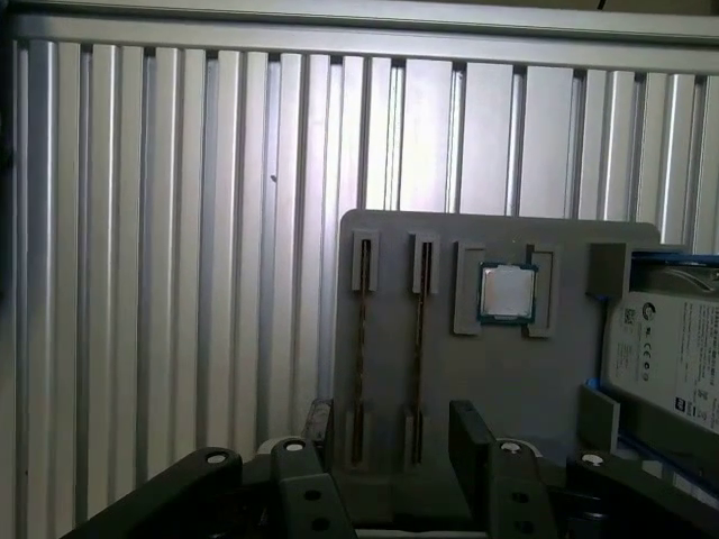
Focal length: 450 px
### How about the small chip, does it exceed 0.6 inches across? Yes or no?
Yes

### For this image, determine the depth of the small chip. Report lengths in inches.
Around 10.7 inches

